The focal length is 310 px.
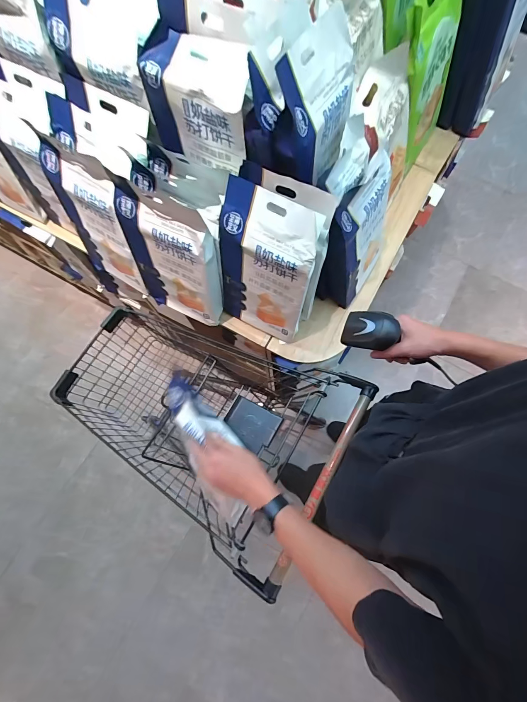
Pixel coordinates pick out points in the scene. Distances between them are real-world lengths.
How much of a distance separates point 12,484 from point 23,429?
0.256m

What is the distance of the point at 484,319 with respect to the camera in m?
1.560

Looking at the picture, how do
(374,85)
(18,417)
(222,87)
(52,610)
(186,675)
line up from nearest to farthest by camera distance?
1. (222,87)
2. (374,85)
3. (186,675)
4. (52,610)
5. (18,417)

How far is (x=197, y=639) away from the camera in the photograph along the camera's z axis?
1.136 metres

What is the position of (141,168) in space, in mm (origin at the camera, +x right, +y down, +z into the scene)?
(-240, -362, 682)

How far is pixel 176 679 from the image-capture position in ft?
3.686

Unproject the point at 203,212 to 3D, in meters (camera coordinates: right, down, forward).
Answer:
(-0.116, -0.278, 0.674)

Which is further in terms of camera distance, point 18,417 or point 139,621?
point 18,417

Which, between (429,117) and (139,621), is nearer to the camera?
(429,117)

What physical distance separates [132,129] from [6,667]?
1932 mm

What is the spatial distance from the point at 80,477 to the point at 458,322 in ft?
6.659

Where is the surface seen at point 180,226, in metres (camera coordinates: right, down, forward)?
(-0.163, -0.245, 0.667)

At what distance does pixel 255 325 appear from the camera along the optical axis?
85.2 cm

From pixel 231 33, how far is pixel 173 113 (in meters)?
0.163

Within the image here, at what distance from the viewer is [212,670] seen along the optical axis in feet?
3.591

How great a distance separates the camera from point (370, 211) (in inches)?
26.95

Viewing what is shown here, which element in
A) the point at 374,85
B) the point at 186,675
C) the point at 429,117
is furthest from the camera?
the point at 186,675

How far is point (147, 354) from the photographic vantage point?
115.4 centimetres

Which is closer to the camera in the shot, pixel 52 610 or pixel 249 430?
pixel 249 430

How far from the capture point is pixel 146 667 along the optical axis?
1166 mm

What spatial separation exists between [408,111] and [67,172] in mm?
871

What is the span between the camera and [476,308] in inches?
62.71

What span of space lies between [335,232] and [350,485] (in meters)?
0.489
